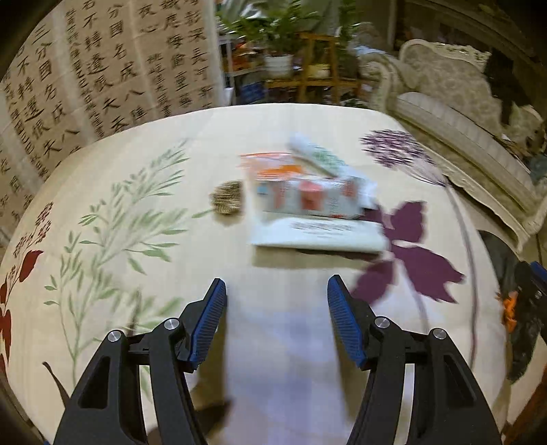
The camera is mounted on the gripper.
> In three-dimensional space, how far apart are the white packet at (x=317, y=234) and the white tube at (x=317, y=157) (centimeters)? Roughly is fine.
Approx. 9 cm
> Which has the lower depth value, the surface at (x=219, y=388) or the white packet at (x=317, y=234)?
The surface at (x=219, y=388)
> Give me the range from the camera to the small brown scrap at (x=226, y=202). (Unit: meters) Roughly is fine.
Approx. 0.15 m
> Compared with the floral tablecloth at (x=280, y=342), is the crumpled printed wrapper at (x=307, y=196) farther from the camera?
Yep
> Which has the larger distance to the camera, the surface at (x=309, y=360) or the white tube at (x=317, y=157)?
The white tube at (x=317, y=157)
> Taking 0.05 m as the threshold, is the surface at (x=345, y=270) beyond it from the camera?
Yep
